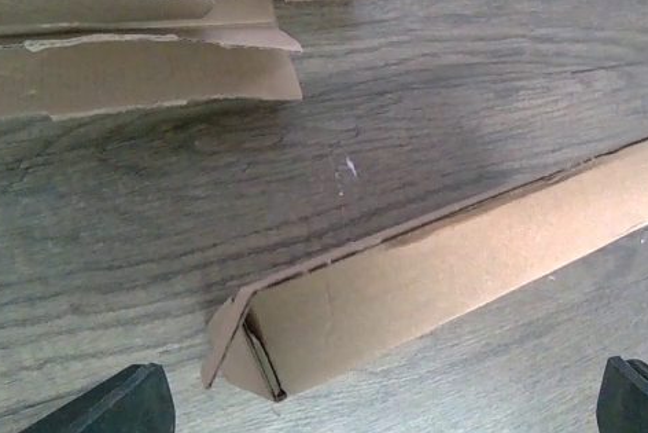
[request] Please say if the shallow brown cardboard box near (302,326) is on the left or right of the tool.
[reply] The answer is left.
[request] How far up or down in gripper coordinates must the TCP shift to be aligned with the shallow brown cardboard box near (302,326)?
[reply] It's 2.1 cm down.
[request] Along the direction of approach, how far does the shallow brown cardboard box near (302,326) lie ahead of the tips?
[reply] Estimated 4.5 cm.
